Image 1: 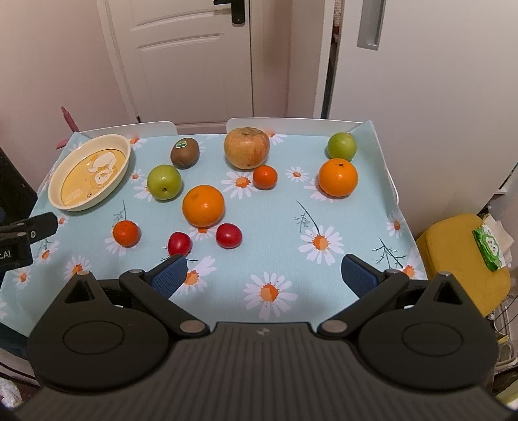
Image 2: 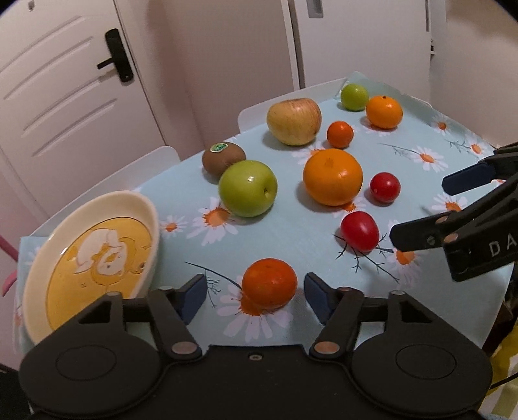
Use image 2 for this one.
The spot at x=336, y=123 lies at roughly 11 in from the camera.
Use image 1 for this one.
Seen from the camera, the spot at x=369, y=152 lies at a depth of 15 in.
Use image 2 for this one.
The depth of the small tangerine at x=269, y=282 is 6 in.
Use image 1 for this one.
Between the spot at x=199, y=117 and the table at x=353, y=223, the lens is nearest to the table at x=353, y=223.
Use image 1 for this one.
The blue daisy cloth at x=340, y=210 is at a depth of 14 in.
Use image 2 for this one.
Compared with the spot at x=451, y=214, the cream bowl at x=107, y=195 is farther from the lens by 6 in.
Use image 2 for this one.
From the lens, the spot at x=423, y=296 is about 6 in away.
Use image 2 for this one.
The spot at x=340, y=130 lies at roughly 11 in from the camera.
